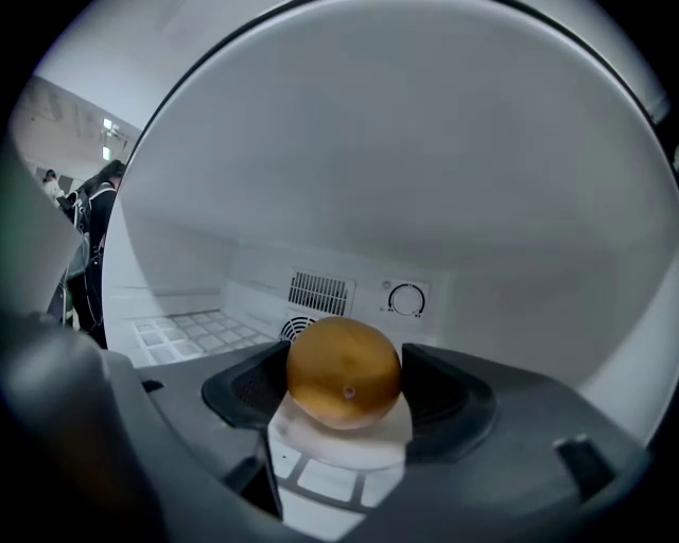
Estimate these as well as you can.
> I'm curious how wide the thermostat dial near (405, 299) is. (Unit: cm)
4.6
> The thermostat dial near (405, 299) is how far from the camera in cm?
19.0
